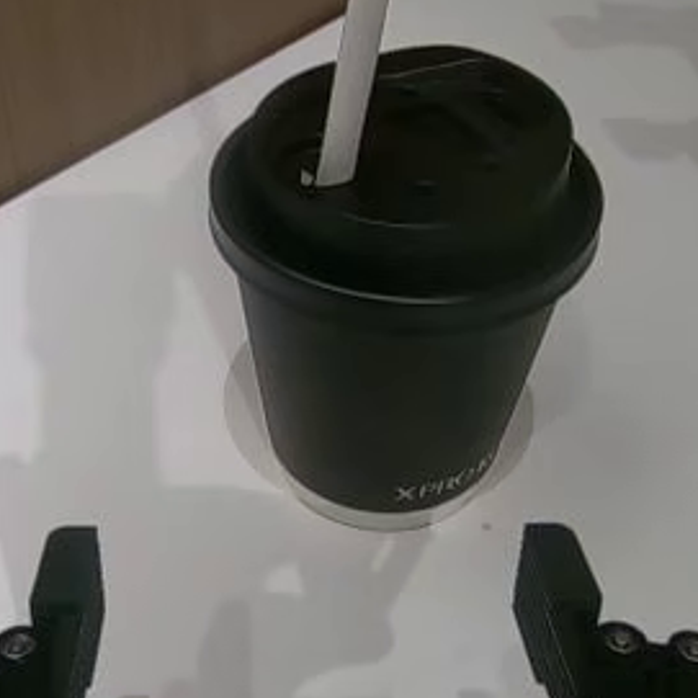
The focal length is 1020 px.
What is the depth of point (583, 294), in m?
0.344
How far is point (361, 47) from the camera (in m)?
0.194
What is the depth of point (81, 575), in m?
0.161
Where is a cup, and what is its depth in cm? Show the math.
Position in the image: (408, 333)
Endpoints: (246, 326), (600, 223)
Apparent size = √((600 − 246)² + (326 − 223)²) = 369 px
Physical size ≈ 7.9 cm
Depth = focal length × physical size / apparent size = 1020 × 7.9 / 369 = 21.8 cm
